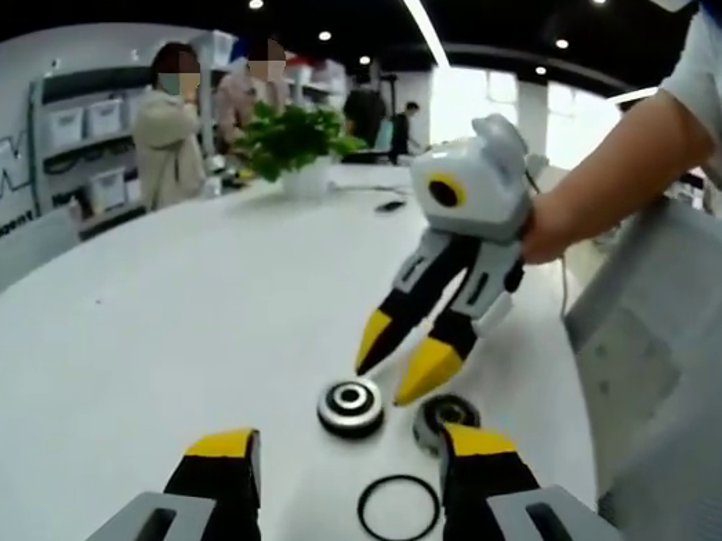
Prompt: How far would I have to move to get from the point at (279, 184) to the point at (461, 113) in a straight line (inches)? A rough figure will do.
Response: approximately 178 in

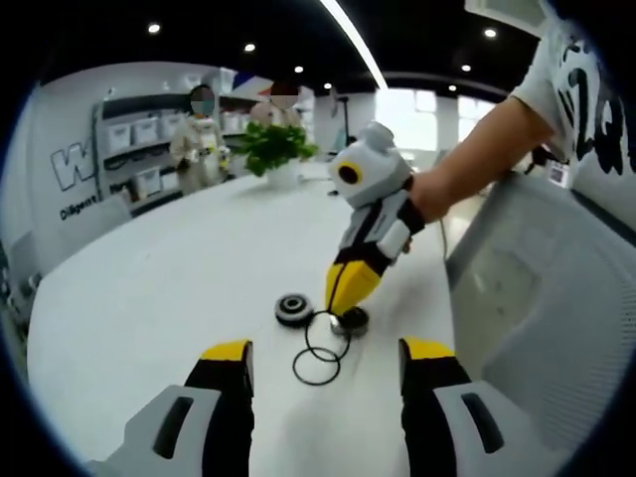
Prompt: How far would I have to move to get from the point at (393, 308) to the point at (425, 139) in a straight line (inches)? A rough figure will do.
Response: approximately 208 in

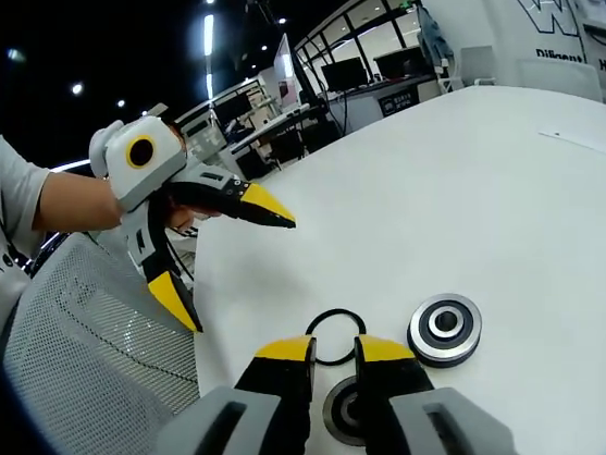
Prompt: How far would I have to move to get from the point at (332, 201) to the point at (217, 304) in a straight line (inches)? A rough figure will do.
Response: approximately 8 in

